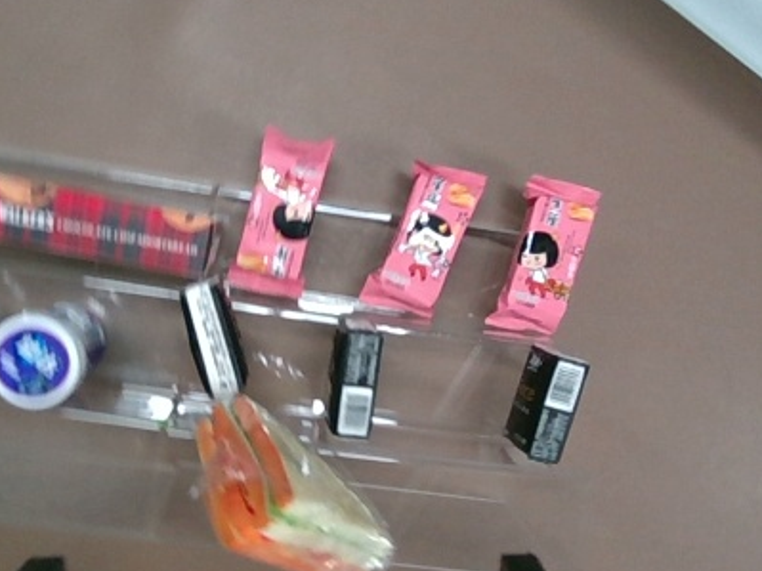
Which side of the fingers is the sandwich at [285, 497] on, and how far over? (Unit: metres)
0.018 left
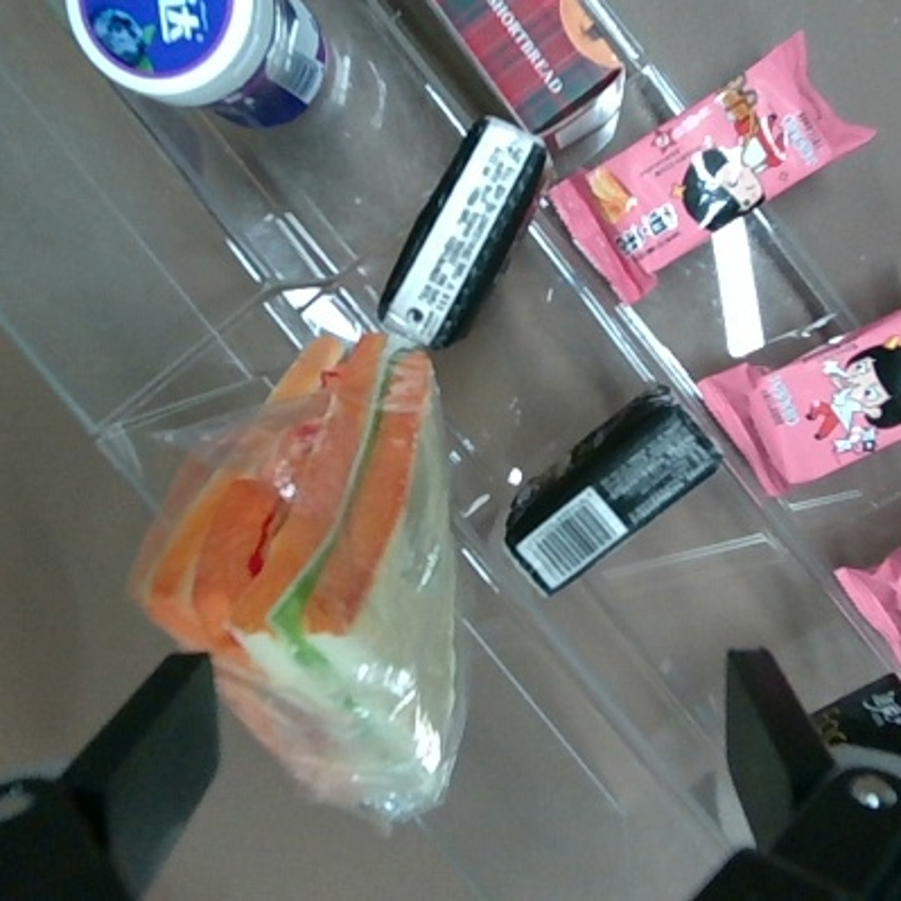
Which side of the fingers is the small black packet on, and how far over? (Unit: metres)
0.035 right
